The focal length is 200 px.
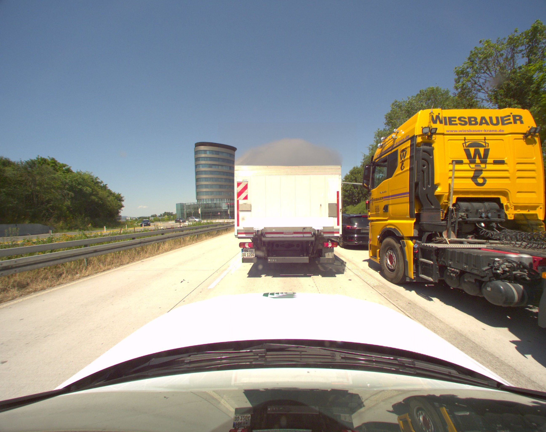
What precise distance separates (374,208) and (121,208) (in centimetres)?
7332

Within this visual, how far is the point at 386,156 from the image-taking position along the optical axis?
16.4 feet

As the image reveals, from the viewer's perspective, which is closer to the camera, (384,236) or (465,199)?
(465,199)

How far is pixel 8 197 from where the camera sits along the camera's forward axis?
19.7 meters

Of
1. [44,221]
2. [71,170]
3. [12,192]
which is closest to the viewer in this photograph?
[12,192]

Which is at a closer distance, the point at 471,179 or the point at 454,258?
the point at 454,258

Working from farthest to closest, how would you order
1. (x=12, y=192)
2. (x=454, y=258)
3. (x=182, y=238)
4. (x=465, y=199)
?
(x=12, y=192)
(x=182, y=238)
(x=465, y=199)
(x=454, y=258)

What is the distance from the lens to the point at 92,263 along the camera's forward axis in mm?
6447

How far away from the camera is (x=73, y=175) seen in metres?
28.4

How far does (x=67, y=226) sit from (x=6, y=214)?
18.5 feet

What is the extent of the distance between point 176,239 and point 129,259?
4.43 m

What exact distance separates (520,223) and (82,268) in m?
10.9

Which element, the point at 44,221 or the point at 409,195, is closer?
the point at 409,195

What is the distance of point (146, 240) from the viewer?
28.1ft

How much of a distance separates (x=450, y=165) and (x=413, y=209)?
975 mm

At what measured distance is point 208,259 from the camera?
732 centimetres

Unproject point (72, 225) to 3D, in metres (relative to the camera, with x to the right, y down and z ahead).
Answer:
(-27.38, 1.38, 27.36)

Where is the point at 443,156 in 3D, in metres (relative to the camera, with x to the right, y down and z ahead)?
(3.26, -1.13, 4.00)

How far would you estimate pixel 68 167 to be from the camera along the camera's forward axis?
29.4 metres

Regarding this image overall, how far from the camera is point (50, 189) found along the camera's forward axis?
22770 mm

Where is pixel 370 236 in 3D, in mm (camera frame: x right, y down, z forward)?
(2663, 599, 5796)

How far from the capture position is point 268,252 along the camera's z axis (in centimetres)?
535

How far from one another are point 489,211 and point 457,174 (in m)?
0.90
